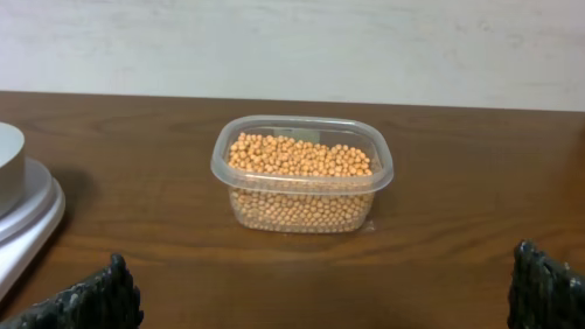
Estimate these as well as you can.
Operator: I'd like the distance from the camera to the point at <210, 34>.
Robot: Approximately 0.561 m.
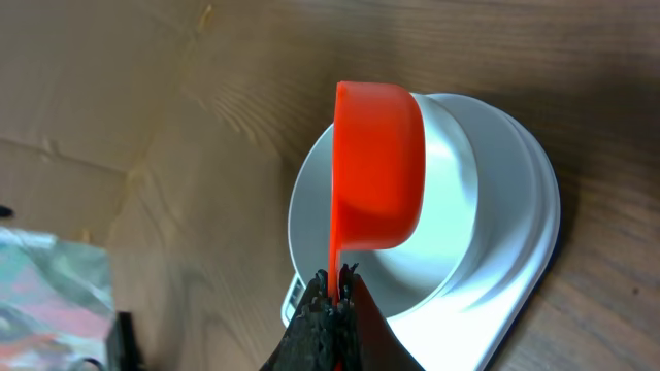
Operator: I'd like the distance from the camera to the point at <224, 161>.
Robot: Approximately 0.499 m.
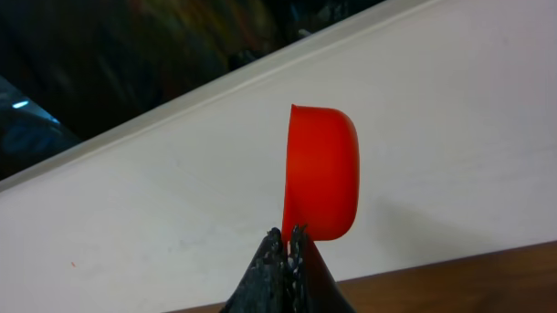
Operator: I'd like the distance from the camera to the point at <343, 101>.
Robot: Approximately 0.390 m.
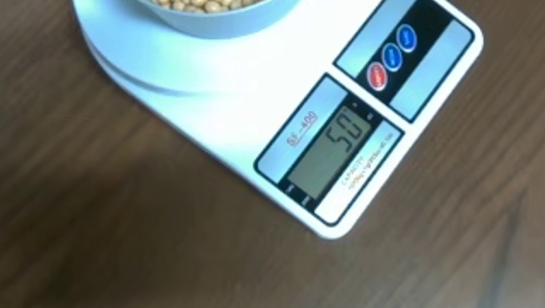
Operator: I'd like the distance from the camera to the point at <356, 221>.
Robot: Approximately 0.296 m.
